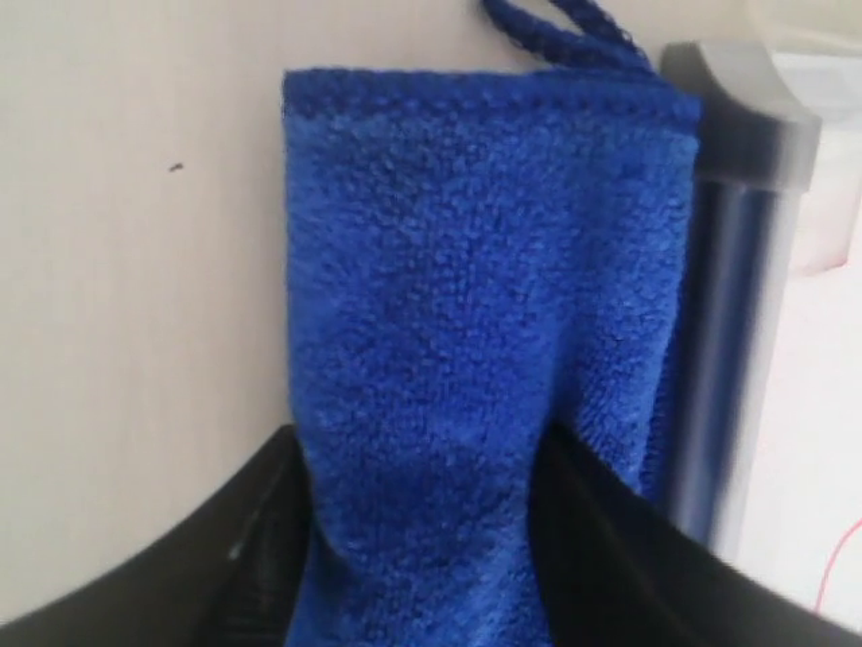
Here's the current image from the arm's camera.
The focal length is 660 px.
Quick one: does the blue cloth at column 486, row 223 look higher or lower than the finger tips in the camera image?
higher
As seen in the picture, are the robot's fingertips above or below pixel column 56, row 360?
below
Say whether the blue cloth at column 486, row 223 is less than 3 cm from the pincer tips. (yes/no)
no
